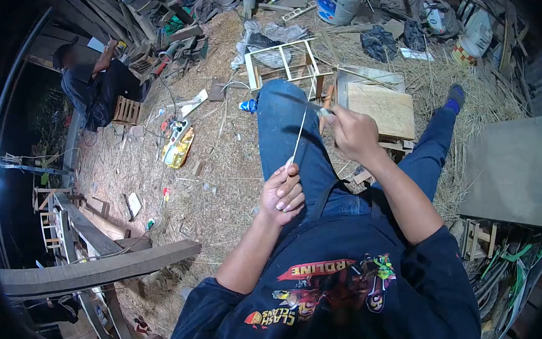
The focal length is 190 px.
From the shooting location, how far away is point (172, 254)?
2.427ft

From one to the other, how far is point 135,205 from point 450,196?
2029 mm

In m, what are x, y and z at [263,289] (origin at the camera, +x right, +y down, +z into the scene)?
(-0.014, 0.209, 0.289)

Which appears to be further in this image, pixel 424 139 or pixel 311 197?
pixel 424 139

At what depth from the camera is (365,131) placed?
31.5cm

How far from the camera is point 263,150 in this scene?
46.5 centimetres

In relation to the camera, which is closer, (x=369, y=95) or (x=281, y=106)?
(x=281, y=106)

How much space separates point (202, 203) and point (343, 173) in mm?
763

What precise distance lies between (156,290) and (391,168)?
1.523 metres

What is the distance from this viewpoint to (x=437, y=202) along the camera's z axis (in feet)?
2.197

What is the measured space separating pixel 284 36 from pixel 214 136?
0.734m

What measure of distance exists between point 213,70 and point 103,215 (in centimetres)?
160.7

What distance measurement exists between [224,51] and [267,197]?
115.1 centimetres

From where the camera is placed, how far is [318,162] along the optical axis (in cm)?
44.3

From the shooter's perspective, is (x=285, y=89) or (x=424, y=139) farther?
(x=424, y=139)

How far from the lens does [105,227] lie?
114.6cm

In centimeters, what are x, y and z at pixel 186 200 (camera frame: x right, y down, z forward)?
(-50.1, 18.1, 105.2)

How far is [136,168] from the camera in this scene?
126.4 centimetres

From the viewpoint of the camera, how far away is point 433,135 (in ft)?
1.889

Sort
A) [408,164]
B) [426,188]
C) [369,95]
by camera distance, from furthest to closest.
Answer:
[369,95] → [408,164] → [426,188]

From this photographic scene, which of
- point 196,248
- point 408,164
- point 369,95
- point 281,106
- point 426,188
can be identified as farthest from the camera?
point 196,248

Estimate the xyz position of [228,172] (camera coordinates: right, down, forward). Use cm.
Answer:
(-22.3, 1.3, 100.9)

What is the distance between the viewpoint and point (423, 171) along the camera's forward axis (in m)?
0.495
